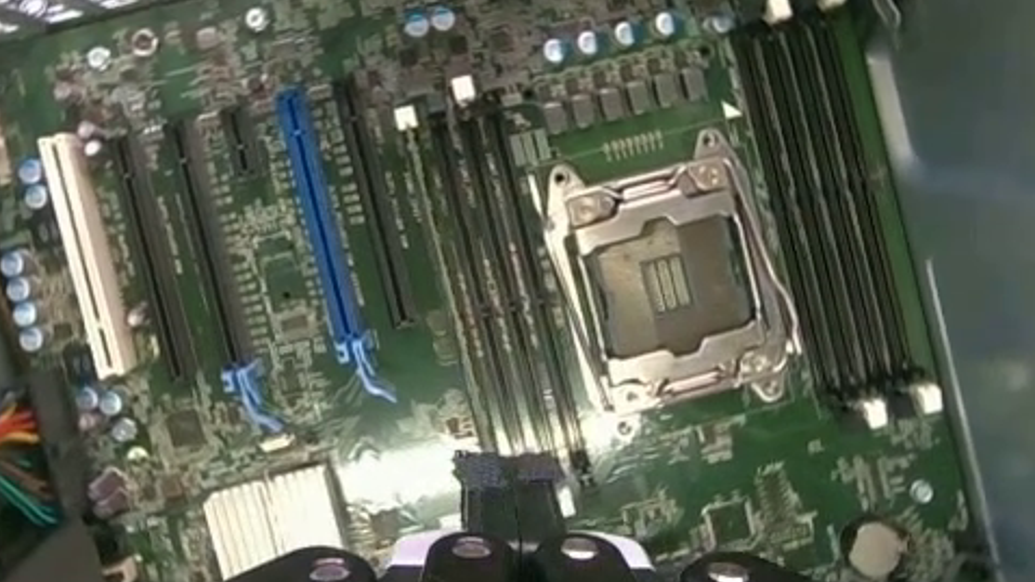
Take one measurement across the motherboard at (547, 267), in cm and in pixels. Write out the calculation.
Physical size ~ 31.3 cm
Endpoints: (72, 386), (891, 182)
Size in pixels = sqrt((891 - 72)**2 + (386 - 182)**2) = 844 px
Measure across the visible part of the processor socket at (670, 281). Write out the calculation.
Physical size ~ 8.4 cm
Endpoints: (645, 174), (697, 395)
Size in pixels = sqrt((697 - 645)**2 + (395 - 174)**2) = 227 px
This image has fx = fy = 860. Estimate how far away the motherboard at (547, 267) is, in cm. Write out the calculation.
Distance from the camera = focal length * physical size / size in pixels = 860 * 31.3 / 844 = 31.9 cm
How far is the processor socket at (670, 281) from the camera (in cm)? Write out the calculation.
Distance from the camera = focal length * physical size / size in pixels = 860 * 8.4 / 227 = 31.8 cm
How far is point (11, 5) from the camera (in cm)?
27.0
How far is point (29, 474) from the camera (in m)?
0.28
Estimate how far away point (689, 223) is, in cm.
31.5
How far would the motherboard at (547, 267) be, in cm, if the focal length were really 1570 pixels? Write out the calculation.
Distance from the camera = focal length * physical size / size in pixels = 1570 * 31.3 / 844 = 58.2 cm
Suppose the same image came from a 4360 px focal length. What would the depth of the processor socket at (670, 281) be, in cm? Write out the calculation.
Distance from the camera = focal length * physical size / size in pixels = 4360 * 8.4 / 227 = 161.3 cm
